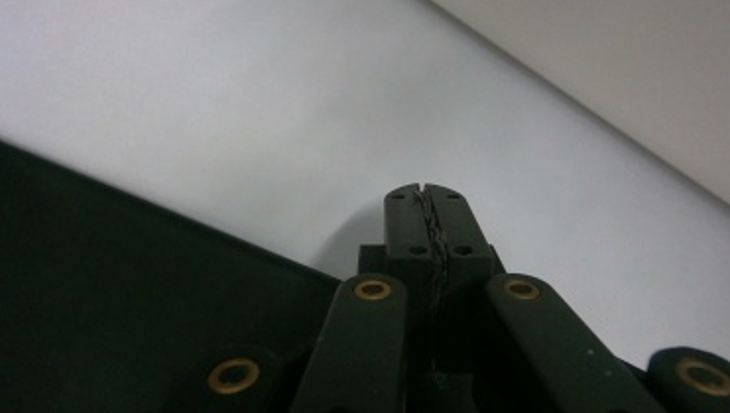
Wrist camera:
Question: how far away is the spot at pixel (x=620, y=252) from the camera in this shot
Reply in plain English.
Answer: The spot at pixel (x=620, y=252) sits 11.3 centimeters from the camera.

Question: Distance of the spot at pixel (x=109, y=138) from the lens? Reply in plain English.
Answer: The camera sees the spot at pixel (x=109, y=138) at a depth of 12.1 centimeters.

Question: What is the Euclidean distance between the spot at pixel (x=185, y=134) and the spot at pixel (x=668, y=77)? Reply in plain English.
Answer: Taking depth into account, the spot at pixel (x=185, y=134) and the spot at pixel (x=668, y=77) are 12.7 centimeters apart.

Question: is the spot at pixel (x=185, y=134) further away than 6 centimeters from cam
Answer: yes

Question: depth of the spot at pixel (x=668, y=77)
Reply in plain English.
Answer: Measured from the camera, the spot at pixel (x=668, y=77) is 10.1 centimeters away.

